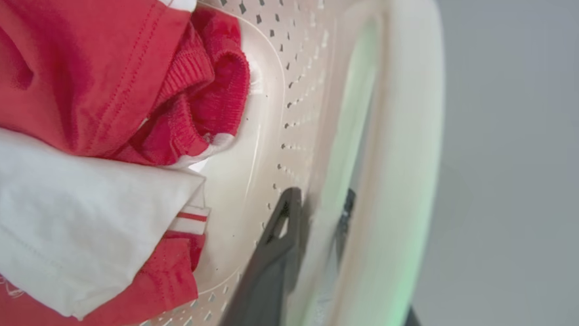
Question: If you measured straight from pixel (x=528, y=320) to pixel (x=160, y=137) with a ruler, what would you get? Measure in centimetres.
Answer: 34.8 centimetres

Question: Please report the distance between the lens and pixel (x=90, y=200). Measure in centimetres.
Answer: 19.9 centimetres

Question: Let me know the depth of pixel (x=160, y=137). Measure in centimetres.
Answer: 22.9 centimetres

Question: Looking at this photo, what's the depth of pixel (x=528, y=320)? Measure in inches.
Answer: 10.7 inches

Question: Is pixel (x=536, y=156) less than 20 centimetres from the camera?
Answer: No

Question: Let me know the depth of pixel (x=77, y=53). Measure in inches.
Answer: 7.5 inches

